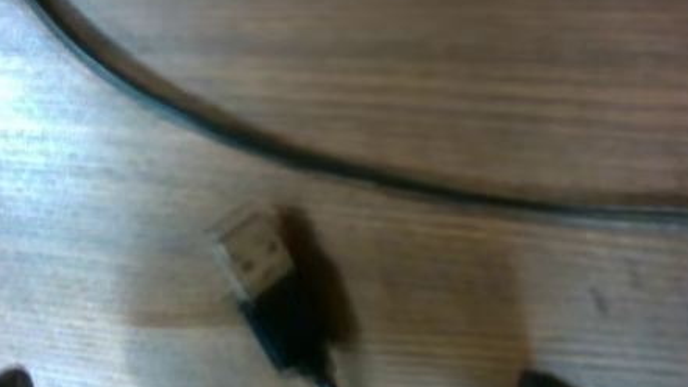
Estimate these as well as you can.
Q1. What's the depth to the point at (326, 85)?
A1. I'd estimate 9.4 centimetres.

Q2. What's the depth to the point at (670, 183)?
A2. I'd estimate 9.5 centimetres.

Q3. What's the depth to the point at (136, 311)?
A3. I'd estimate 10.4 centimetres.

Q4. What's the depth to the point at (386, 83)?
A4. I'd estimate 9.4 centimetres.

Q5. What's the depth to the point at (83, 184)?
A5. I'd estimate 9.9 centimetres.

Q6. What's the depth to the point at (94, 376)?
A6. I'd estimate 10.7 centimetres.

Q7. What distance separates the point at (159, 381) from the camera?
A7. Looks like 10.7 centimetres.

